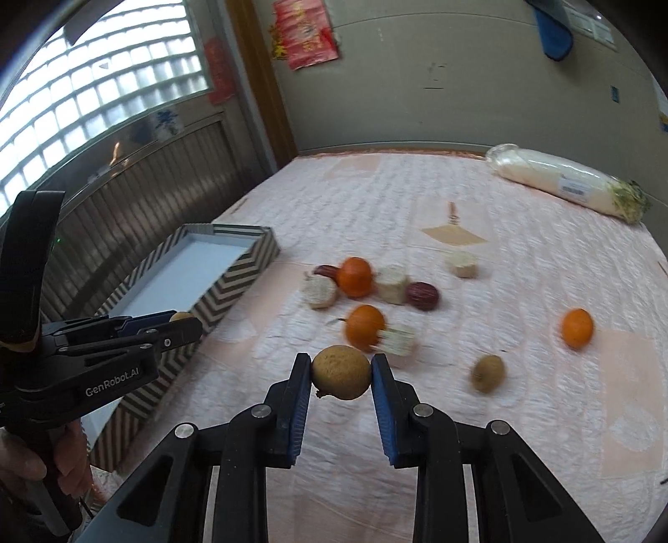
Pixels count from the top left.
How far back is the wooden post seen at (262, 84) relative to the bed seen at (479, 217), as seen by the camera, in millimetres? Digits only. 278
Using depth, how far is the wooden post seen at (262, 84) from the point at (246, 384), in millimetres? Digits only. 814
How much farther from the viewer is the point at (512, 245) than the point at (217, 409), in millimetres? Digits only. 58
